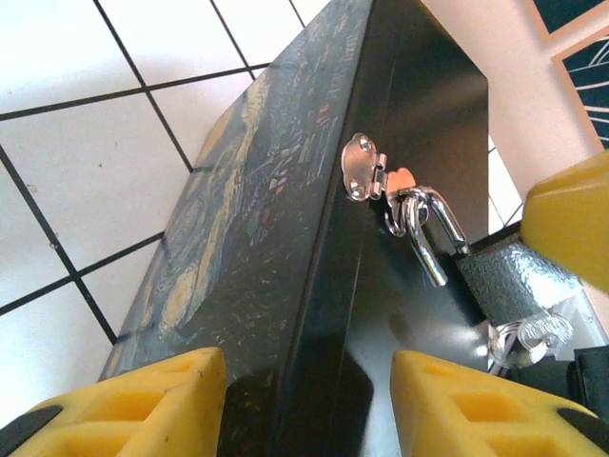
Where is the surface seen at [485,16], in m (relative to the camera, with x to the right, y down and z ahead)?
(0.287, -0.336, 0.585)

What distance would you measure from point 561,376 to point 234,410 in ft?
1.453

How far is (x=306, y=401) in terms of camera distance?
0.079 meters

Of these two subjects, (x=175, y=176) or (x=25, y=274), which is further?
(x=175, y=176)

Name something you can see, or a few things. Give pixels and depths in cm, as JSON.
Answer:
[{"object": "padlock", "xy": [500, 281], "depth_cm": 12.4}, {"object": "key", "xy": [529, 335], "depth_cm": 13.0}]

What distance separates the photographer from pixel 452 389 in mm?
70

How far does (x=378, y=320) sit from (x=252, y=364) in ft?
0.115

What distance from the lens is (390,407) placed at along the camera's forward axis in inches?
3.83

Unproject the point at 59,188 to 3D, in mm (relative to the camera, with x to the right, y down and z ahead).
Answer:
(-145, -25, 222)

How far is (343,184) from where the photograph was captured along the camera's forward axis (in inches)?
4.00

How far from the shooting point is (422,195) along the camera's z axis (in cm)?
11.5

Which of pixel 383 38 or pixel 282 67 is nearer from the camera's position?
pixel 383 38

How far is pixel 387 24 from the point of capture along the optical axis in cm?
13.8

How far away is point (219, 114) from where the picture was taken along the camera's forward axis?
0.991 ft

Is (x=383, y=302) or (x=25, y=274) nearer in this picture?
(x=383, y=302)

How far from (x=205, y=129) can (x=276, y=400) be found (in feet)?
0.825

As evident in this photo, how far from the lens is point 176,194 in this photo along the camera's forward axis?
26.4cm

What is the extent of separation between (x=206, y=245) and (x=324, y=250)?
3.22 inches
